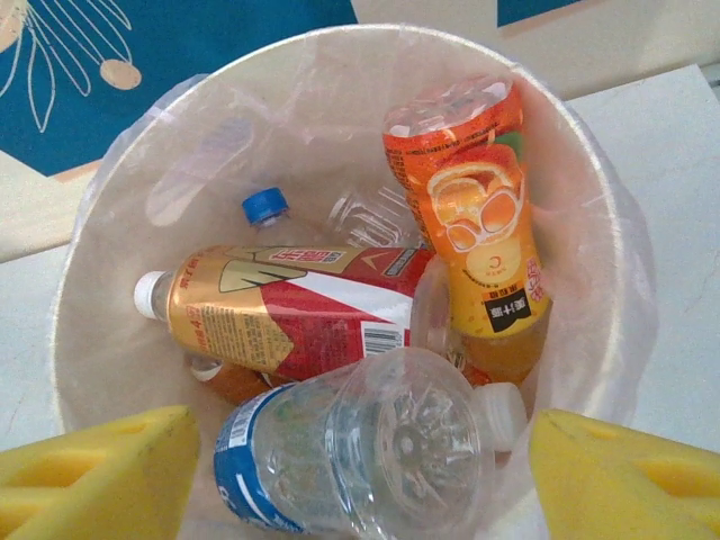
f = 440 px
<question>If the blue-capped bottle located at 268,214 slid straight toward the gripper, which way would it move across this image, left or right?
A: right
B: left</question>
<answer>A</answer>
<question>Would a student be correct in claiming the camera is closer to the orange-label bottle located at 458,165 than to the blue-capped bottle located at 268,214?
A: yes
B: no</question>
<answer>A</answer>
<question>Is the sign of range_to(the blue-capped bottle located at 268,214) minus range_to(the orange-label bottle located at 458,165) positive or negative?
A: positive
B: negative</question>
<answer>A</answer>
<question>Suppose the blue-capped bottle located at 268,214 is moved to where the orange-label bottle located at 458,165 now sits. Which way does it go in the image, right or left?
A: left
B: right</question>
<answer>B</answer>
